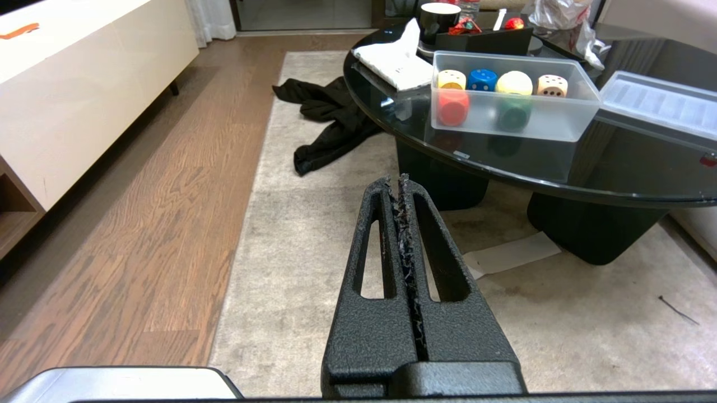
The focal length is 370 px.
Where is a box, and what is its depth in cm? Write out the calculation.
Location: (558, 116)
Edges: (431, 89), (600, 103)
Size in the image = √((600 − 431)² + (103 − 89)²) = 170 px
Physical size ≈ 24.6 cm
Depth = focal length × physical size / size in the image = 370 × 24.6 / 170 = 53.5 cm
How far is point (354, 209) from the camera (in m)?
1.052
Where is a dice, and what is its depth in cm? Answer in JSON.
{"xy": [551, 83], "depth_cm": 64.4}
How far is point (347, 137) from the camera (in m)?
1.288
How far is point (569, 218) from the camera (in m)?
0.896
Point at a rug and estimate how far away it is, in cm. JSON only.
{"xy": [598, 337], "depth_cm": 77.8}
